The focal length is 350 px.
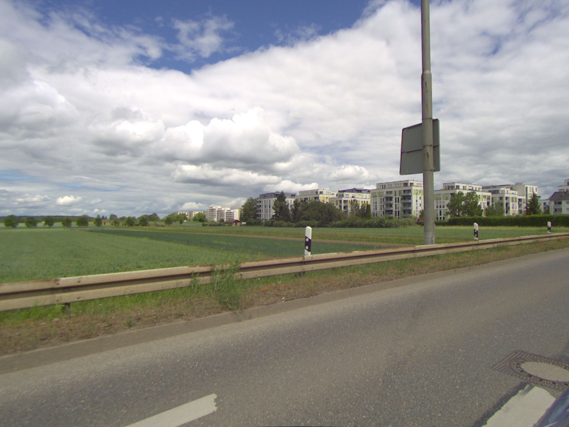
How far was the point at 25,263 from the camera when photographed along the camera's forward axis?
60.8 ft

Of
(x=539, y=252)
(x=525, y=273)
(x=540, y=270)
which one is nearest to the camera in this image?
(x=525, y=273)

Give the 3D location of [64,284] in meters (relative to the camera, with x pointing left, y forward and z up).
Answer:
(7.92, 13.09, -2.44)

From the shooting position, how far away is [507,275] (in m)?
8.44

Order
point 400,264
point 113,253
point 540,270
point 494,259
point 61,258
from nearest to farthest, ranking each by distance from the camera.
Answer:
point 400,264, point 540,270, point 494,259, point 61,258, point 113,253

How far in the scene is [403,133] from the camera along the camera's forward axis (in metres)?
11.4

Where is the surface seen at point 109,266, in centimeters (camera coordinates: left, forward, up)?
(847, 1756, -247)

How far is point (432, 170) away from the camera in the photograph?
10077 mm

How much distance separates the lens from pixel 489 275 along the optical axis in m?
8.45

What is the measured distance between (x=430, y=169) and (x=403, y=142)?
1722 mm

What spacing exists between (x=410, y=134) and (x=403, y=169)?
112cm

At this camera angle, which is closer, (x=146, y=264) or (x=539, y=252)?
(x=539, y=252)

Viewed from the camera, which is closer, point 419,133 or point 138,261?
point 419,133

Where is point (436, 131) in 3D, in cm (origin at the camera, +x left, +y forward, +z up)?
(-454, 1030, 234)

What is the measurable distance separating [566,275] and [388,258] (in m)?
4.48

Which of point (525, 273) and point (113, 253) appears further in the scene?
point (113, 253)

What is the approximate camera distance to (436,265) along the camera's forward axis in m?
8.38

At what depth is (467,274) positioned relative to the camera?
857 cm

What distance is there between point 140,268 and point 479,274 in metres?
14.5

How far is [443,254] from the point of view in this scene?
982 centimetres

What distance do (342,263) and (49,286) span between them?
10.7 m

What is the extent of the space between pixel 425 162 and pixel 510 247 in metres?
5.44

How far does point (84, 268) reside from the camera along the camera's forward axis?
1646 cm
